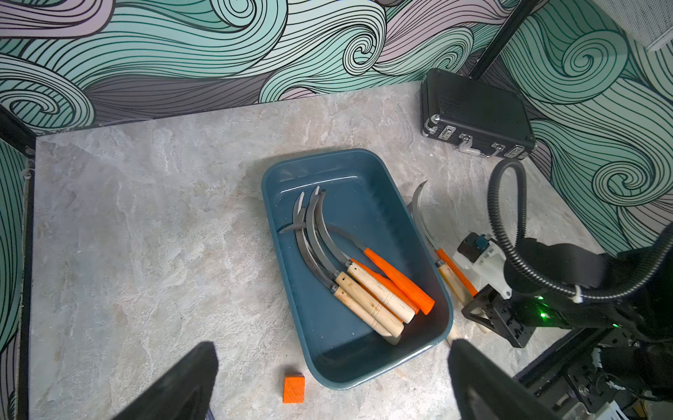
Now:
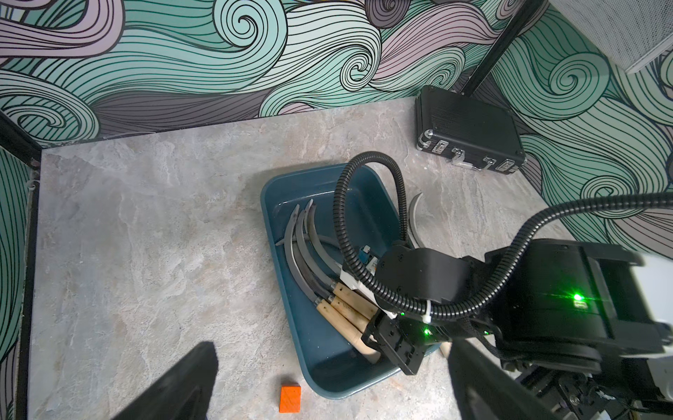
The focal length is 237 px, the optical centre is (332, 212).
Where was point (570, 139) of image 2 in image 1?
[582, 124]
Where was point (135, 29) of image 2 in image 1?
[127, 7]
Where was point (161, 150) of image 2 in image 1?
[158, 137]
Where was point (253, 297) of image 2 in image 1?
[255, 287]
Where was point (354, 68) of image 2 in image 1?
[358, 50]
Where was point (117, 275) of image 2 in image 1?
[116, 265]
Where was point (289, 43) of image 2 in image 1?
[290, 23]
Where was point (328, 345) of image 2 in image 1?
[332, 336]
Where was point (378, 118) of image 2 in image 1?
[382, 104]
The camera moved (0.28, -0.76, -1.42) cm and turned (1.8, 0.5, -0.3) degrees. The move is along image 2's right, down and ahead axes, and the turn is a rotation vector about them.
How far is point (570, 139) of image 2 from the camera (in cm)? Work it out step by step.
Same point in image 1: (582, 124)
Lens distortion: small
Without the rotation = (582, 124) rotated by (-1.8, -0.5, 0.3) degrees = (575, 134)
Disparity in x = 575 - 570 = 5 px, too small to triangulate
Depth by eye ≈ 63.1 cm
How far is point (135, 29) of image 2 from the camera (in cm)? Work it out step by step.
Same point in image 1: (127, 7)
Lens distortion: small, but non-square pixels can throw off triangulation
Depth by eye ≈ 38.8 cm
